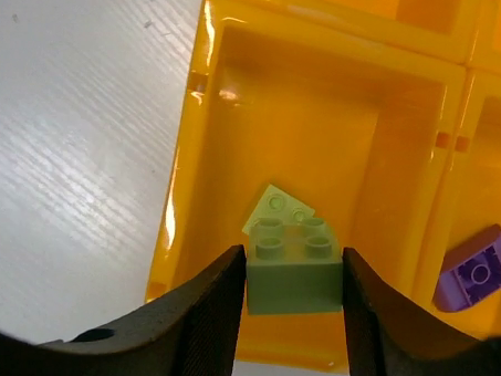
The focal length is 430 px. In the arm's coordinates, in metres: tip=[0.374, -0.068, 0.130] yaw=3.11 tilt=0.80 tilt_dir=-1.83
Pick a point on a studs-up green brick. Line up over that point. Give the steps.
Studs-up green brick: pixel (294, 261)
Spot straight below the gripper: (292, 254)
Gap right in the picture ≈ -0.001 m
Gap up in the picture ≈ 0.000 m
Picture right, in the arm's axes = (cos(yaw), sin(yaw)) = (cos(3.11), sin(3.11)) = (-1.000, 0.032)
Picture up, in the arm's axes = (-sin(yaw), cos(yaw)) = (-0.032, -1.000)
Move = gap right * picture right + gap up * picture up = -0.001 * (-1.000, 0.032) + 0.000 * (-0.032, -1.000) = (0.001, 0.000) m
Goal = tip + move = (0.374, -0.068) + (0.001, 0.000) = (0.375, -0.068) m
Length of the move = sqrt(0.001^2 + 0.000^2) = 0.001 m
Lined up already (within 0.02 m)? 0.001 < 0.02, so yes
